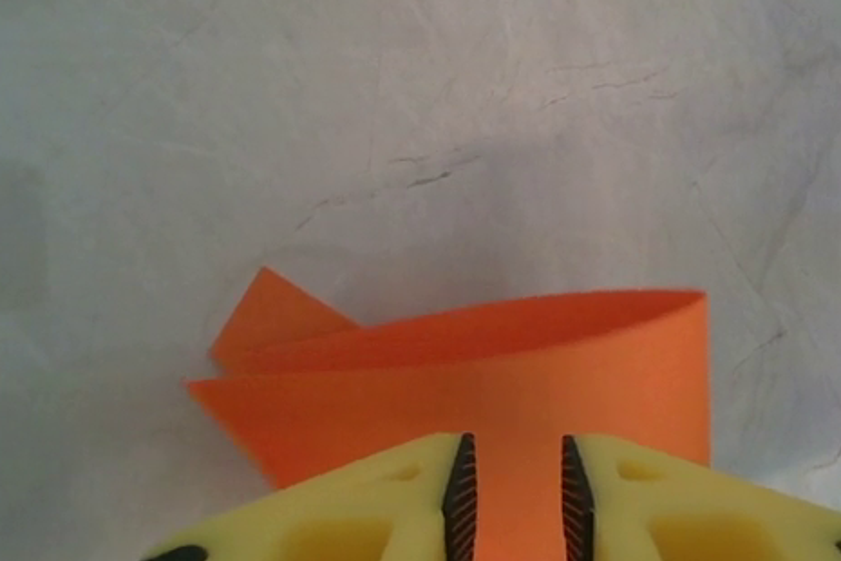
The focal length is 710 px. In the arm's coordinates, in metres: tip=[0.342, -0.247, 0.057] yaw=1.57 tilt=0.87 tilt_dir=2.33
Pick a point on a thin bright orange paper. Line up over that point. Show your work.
Thin bright orange paper: pixel (319, 393)
Spot straight below the gripper: (479, 458)
Gap right in the image ≈ -0.016 m
Gap up in the image ≈ 0.009 m
Image right, in the arm's axes = (cos(yaw), sin(yaw)) = (cos(1.57), sin(1.57)) = (0.001, 1.000)
Image up, in the arm's axes = (-sin(yaw), cos(yaw)) = (-1.000, 0.001)
Move = gap right · image right + gap up · image up = -0.016 · (0.001, 1.000) + 0.009 · (-1.000, 0.001) = (-0.009, -0.016) m
Goal = tip + move = (0.342, -0.247) + (-0.009, -0.016) = (0.333, -0.263) m
Distance to move = √((-0.009)² + (-0.016)²) = 0.018 m
Lined up already (within 0.02 m)? 0.018 < 0.02, so yes
